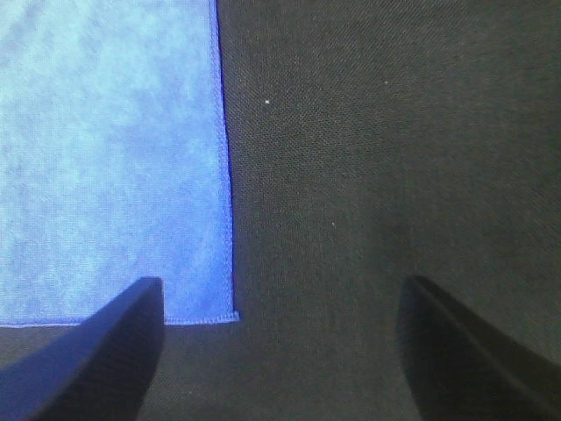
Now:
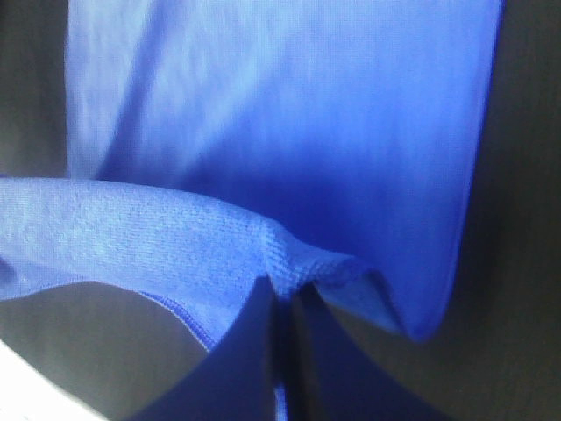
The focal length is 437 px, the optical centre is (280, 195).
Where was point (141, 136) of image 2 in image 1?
out of view
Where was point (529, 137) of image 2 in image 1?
[239, 28]
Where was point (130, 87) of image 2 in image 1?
out of view
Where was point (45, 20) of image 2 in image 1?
out of view
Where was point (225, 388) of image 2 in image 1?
on the gripper
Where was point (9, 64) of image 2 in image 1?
out of view
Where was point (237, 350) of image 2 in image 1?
on the gripper
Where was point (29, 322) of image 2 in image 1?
out of view
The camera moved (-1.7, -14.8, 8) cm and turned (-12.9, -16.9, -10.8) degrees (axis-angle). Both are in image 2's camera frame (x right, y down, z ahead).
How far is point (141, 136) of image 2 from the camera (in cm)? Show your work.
In image 1: out of view, so can't triangulate
Depth by eye ≈ 30.9 cm
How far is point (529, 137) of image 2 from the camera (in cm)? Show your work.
In image 1: (239, 28)
Lens distortion: small
Without the rotation = (239, 28) rotated by (12.9, 16.9, 10.8) degrees = (420, -97)
Parallax in y = -97 − 137 = -234 px
Pixels from centre = -97 − 195 = -292 px
Depth = (focal length × move down − pixels from centre × move ahead) ÷ parallax = (437 × (-14.8) − (-292) × 8) ÷ (-234) = (-6467.6 − (-2336)) ÷ (-234) = -4131.6 ÷ (-234) = 17.7 cm
